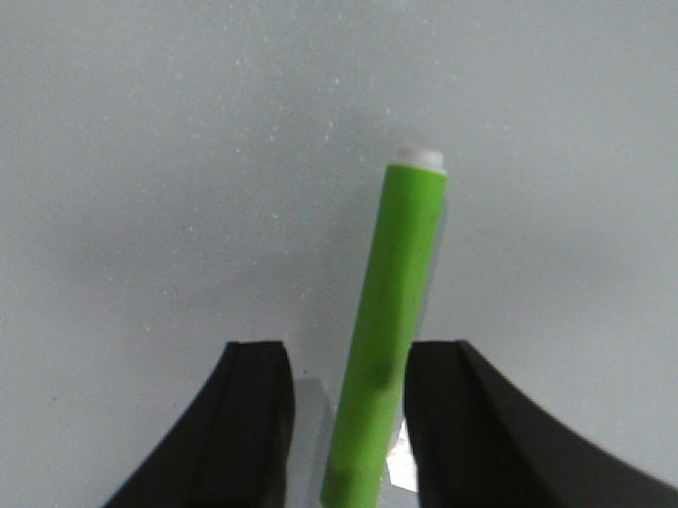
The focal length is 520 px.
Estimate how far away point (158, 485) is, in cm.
7.1
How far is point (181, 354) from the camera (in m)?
0.148
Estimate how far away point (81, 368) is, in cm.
14.9
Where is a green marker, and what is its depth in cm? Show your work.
Position in the image: (413, 193)
Edge pixels: (356, 324), (413, 336)
Size in the image = sqrt((413 - 356)^2 + (336 - 324)^2) = 58 px
Real size: about 1.5 cm
Depth = focal length * real size / size in the image = 520 * 1.5 / 58 = 13.4 cm
